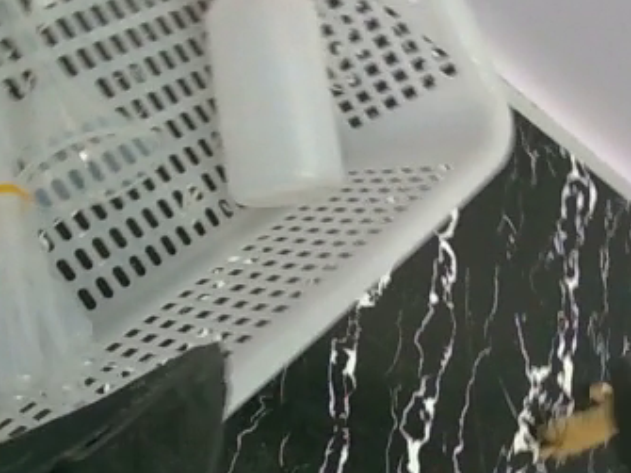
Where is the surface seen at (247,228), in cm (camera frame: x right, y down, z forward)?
(-3.4, -0.4, 39.7)

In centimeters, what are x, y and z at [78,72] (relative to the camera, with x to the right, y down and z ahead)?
(-11.0, -7.7, 37.1)

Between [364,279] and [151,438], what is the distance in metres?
0.205

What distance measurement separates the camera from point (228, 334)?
30.3 centimetres

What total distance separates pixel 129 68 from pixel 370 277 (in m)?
0.171

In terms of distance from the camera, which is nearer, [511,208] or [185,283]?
[185,283]

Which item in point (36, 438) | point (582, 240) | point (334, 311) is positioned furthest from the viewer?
point (582, 240)

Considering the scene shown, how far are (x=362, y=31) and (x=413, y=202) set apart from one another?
0.371 feet

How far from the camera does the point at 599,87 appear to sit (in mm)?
544

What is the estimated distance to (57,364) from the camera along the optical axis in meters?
0.267

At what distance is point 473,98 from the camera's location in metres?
0.387

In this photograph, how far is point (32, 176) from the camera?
1.144ft

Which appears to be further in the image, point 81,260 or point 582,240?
point 582,240

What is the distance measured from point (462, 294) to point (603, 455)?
184mm

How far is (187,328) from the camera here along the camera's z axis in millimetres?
327

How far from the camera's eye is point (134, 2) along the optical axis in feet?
1.297

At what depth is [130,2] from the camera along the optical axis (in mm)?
395

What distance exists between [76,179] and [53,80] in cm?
4.8

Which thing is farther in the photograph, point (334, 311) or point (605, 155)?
point (605, 155)

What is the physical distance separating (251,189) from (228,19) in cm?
8.4

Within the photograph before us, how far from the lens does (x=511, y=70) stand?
0.550m

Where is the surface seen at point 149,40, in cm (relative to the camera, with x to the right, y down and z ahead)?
(-8.2, -9.9, 39.5)

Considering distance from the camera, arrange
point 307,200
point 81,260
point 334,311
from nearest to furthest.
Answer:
point 334,311
point 81,260
point 307,200
